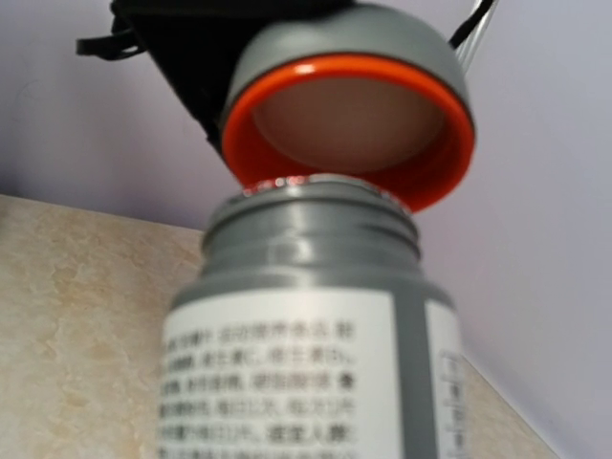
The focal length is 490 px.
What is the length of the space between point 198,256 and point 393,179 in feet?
2.022

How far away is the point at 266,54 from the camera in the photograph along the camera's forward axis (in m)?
0.085

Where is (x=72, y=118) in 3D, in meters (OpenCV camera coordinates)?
(-0.339, -0.166, 0.673)

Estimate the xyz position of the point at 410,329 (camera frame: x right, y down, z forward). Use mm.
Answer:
(15, 14, 65)

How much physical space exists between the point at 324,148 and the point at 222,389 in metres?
0.074

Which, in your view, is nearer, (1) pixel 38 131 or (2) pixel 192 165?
(1) pixel 38 131

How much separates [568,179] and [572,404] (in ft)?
1.060

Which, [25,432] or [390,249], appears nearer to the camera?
[390,249]

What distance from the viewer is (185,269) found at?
2.165 feet

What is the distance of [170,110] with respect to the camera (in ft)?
2.388

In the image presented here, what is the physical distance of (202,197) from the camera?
0.822 metres

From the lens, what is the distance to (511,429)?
1.922 ft

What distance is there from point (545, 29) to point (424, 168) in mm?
795

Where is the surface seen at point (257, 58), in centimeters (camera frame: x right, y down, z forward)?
(-0.8, -3.2, 8.7)

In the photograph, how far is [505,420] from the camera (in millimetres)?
602

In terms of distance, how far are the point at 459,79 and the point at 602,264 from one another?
64.7cm

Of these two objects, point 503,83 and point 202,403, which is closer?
point 202,403

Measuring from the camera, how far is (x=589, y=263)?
619mm

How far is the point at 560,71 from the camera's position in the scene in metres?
0.700

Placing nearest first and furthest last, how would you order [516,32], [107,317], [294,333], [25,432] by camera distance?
[294,333] < [25,432] < [107,317] < [516,32]

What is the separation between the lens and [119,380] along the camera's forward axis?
16.64 inches

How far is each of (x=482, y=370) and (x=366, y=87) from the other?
745 mm

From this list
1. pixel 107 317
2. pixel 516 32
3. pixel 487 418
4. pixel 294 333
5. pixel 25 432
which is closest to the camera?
pixel 294 333
